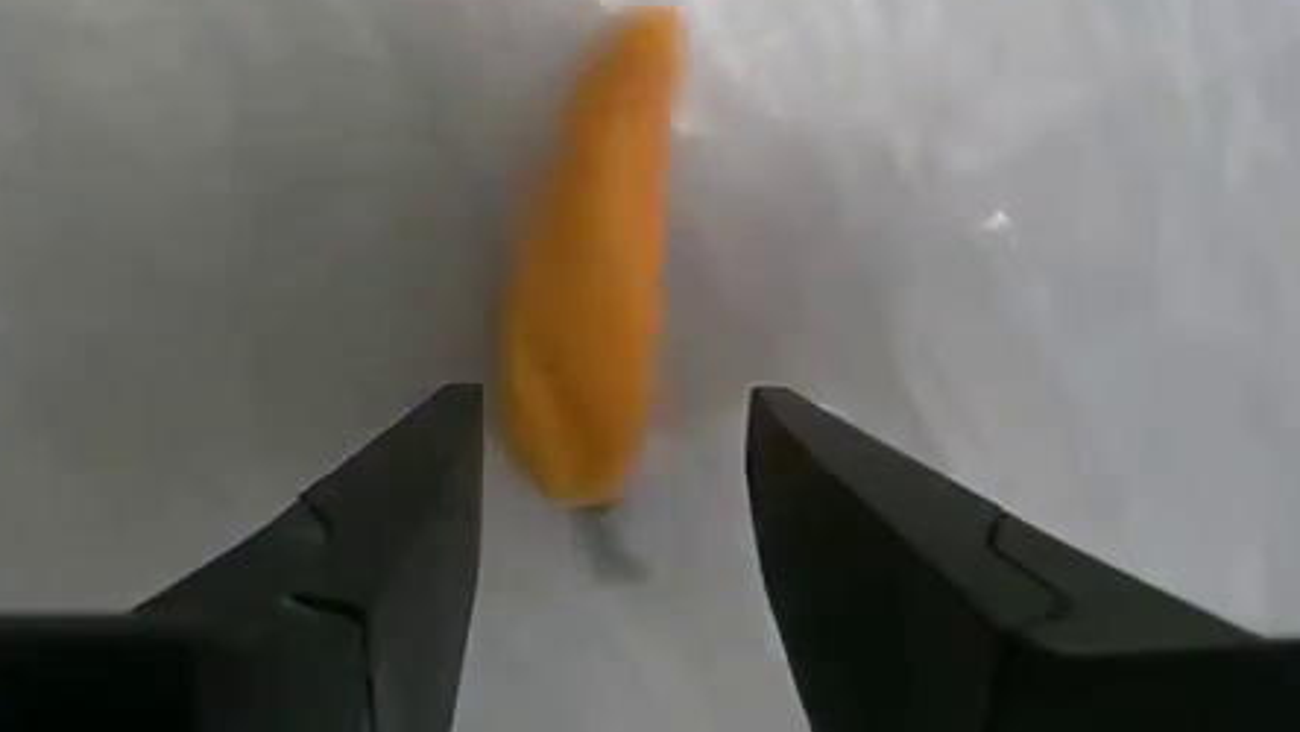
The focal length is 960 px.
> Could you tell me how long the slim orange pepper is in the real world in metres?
0.056 meters
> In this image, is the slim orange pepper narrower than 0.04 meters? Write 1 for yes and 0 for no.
1
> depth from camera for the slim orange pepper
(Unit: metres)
0.106 meters
